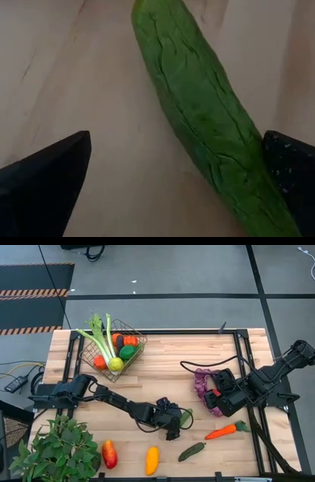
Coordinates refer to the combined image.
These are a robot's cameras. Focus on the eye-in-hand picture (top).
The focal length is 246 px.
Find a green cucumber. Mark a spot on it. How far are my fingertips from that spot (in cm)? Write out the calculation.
Where the fingertips would meet: at (181, 145), depth ≈ 11.0 cm
Green cucumber: at (195, 108), depth ≈ 10.0 cm
Ahead = object depth − fingertip depth = 10.0 − 11.0 = -1.0 cm
Right of the fingertips ≈ 0.5 cm
Down from the fingertips ≈ -1.7 cm
Distance = √(ahead² + right² + down²) = √((-1.0)² + 0.5² + (-1.7)²) = 2.0 cm
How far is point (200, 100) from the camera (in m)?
0.10
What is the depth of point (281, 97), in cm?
12.6
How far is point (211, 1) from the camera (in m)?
0.14
